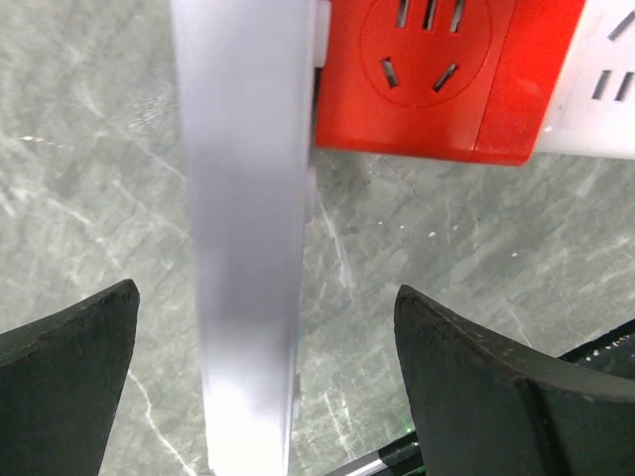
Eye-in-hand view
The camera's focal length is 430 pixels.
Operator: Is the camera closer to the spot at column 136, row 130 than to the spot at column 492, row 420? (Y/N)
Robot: N
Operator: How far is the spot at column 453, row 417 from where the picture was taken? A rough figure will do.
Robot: 98 millimetres
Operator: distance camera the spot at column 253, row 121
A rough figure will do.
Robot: 95 millimetres
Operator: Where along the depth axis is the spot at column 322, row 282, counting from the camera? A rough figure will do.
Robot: 216 millimetres
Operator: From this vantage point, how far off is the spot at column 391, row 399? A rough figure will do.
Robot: 261 millimetres
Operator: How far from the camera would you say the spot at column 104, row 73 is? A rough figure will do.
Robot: 160 millimetres
